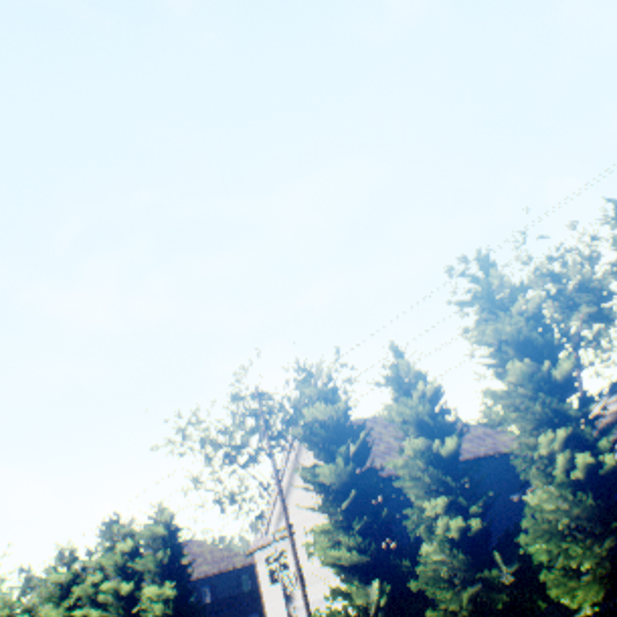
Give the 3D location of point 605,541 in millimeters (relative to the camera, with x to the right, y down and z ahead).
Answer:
(8343, 6221, 19680)

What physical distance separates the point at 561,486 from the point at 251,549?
117 feet

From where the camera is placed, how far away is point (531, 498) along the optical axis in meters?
21.4

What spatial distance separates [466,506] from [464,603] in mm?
3097

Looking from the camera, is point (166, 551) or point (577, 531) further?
point (166, 551)

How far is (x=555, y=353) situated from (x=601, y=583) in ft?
21.1

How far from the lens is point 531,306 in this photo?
22343 millimetres

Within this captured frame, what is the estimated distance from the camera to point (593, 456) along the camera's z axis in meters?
20.5

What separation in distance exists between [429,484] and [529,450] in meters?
4.98

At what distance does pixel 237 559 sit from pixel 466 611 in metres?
61.6

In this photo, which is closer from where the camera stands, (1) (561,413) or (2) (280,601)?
(1) (561,413)

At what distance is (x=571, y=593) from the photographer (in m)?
20.4

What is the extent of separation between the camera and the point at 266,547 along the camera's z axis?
51222 millimetres

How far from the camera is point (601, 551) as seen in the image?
1969 centimetres

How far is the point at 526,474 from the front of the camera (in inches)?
819

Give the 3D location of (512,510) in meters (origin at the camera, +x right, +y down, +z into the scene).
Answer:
(11.81, 11.08, 40.20)

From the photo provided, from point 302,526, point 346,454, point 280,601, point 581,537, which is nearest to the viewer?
point 581,537

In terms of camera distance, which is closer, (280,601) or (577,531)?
(577,531)

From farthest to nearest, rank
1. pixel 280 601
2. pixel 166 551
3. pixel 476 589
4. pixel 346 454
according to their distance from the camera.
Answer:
1. pixel 280 601
2. pixel 166 551
3. pixel 346 454
4. pixel 476 589

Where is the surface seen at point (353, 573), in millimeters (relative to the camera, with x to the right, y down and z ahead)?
(1839, 10160, 28609)

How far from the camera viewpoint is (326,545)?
28.8m

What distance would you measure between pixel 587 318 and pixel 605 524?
30324mm

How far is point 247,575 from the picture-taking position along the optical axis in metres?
83.7
